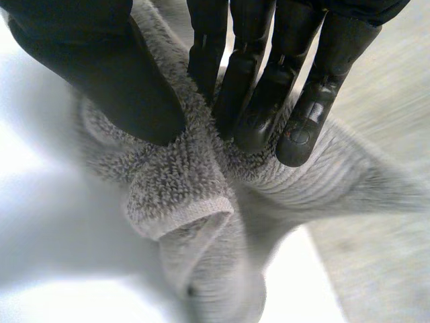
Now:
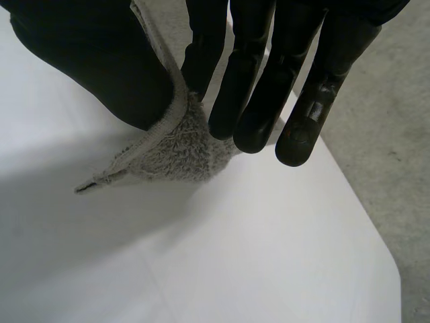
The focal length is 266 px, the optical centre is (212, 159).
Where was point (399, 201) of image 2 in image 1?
out of view
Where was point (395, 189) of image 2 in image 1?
out of view
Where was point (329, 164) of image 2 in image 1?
out of view
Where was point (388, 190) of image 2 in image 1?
out of view
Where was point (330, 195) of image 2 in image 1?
out of view
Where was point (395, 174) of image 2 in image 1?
out of view
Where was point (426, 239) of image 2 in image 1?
out of view
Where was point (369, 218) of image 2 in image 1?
out of view
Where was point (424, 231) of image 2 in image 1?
out of view
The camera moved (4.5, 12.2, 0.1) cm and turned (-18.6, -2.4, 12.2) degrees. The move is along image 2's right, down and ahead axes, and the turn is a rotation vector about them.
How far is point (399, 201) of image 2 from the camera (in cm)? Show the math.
In image 1: out of view, so can't triangulate
Depth by eye ≈ 55.9 cm
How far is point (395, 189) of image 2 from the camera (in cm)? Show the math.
In image 1: out of view, so can't triangulate
Depth by eye ≈ 55.8 cm
